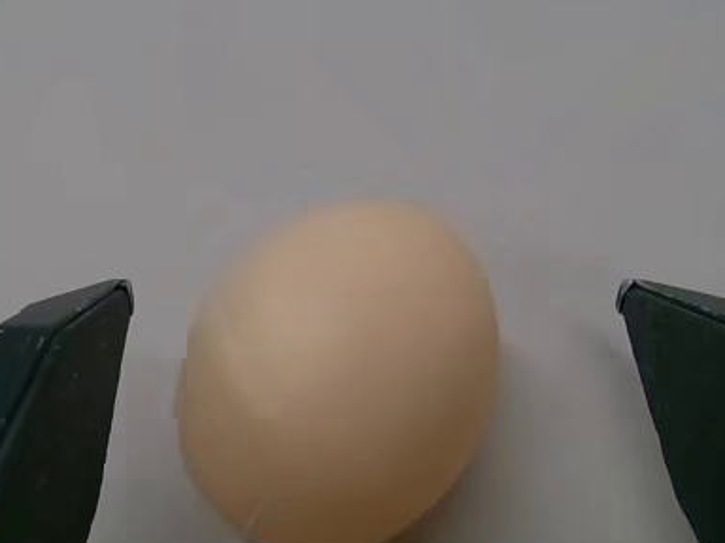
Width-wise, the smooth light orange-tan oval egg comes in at 4.7 cm.
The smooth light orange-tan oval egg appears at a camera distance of 8.6 cm.
